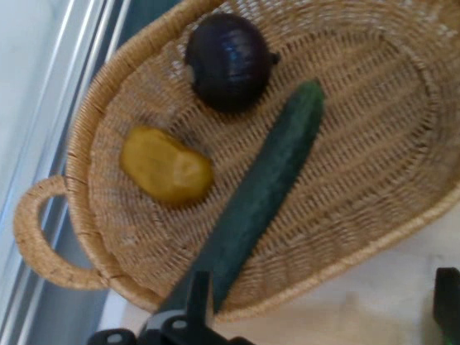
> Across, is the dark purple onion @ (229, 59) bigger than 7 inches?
No.
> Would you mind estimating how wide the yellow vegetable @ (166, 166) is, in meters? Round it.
0.05
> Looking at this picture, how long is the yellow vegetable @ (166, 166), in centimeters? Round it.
9
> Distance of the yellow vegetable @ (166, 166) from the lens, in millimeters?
430
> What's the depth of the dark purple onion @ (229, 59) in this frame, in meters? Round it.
0.41
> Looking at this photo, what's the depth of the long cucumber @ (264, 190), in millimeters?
383
